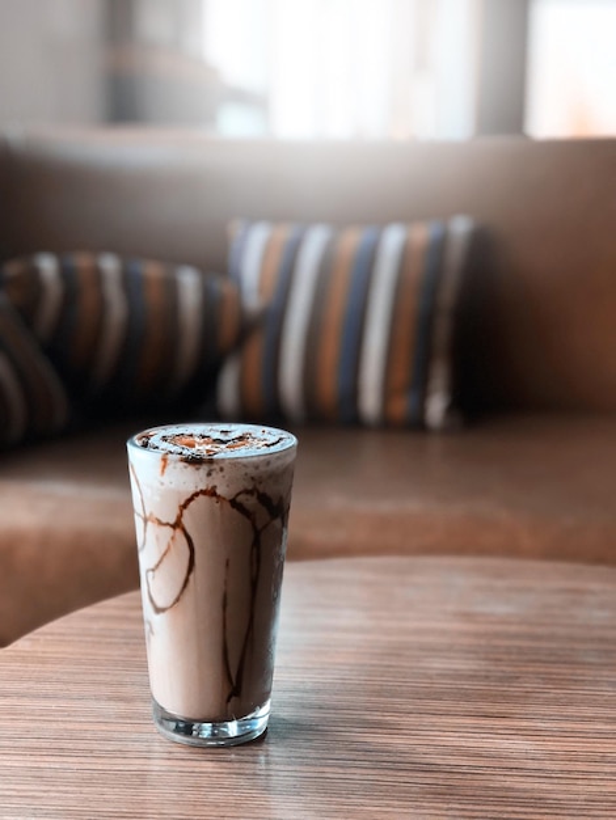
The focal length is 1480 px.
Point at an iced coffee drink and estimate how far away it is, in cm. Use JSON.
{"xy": [210, 571], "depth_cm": 71.7}
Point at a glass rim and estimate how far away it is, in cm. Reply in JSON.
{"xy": [219, 427], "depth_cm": 76.6}
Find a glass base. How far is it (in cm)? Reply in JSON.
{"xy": [211, 728], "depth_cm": 74.0}
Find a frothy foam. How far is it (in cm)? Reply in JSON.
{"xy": [214, 440], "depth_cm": 74.2}
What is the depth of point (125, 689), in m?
0.803
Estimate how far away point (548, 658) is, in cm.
86.0
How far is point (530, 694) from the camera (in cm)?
80.7
